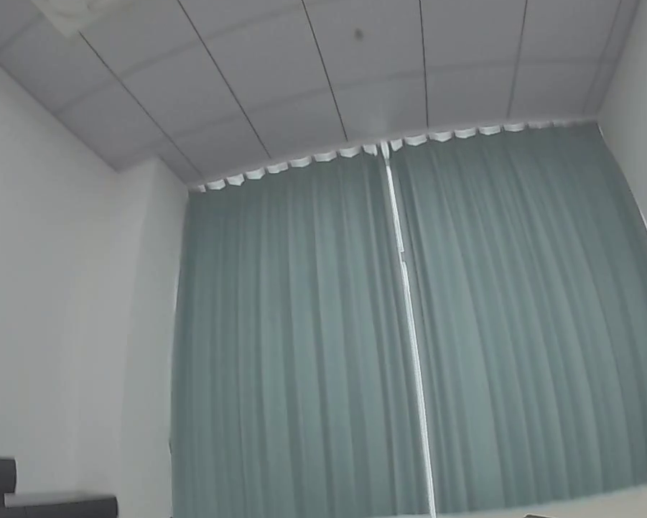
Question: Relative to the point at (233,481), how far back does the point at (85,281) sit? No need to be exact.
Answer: about 0.4m

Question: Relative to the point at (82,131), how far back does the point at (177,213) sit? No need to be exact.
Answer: about 0.5m

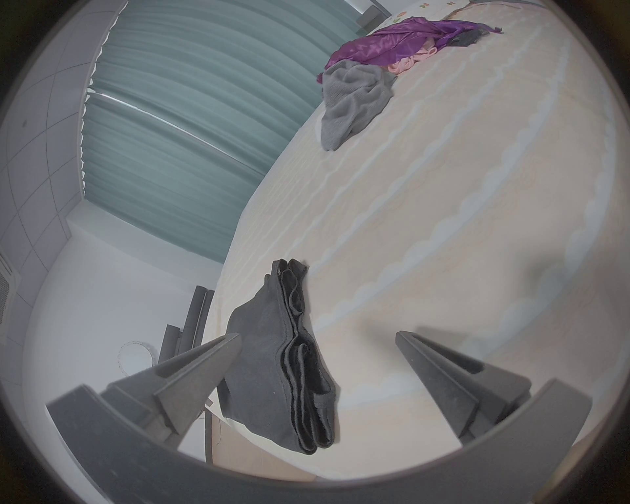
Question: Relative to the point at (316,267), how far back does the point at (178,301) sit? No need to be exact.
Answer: about 1.8m

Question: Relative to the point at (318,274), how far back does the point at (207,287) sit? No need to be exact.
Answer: about 1.9m

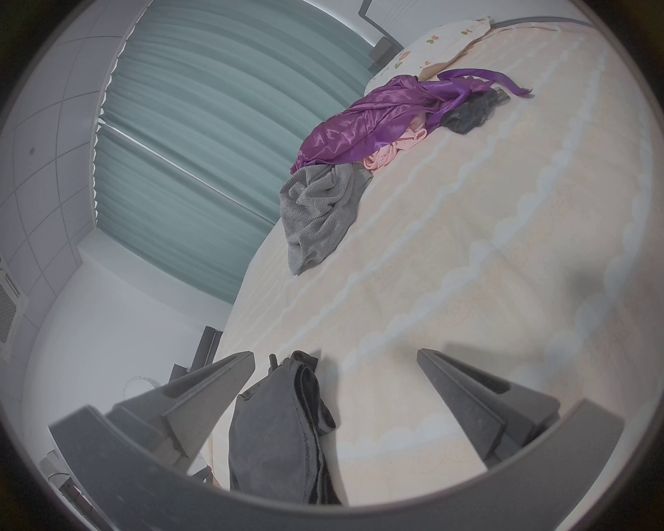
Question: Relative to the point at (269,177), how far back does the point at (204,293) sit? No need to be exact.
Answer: about 0.9m

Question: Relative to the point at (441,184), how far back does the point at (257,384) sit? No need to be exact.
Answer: about 0.1m

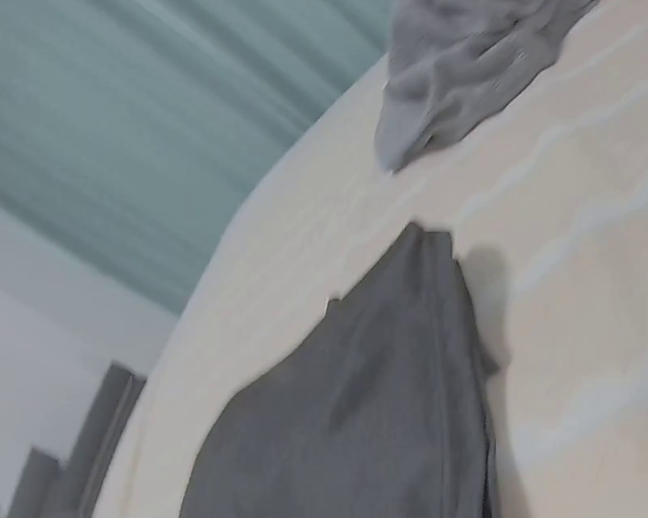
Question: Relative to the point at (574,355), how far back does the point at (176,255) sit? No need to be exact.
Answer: about 2.3m

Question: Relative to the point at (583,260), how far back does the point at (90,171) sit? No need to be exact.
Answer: about 2.0m

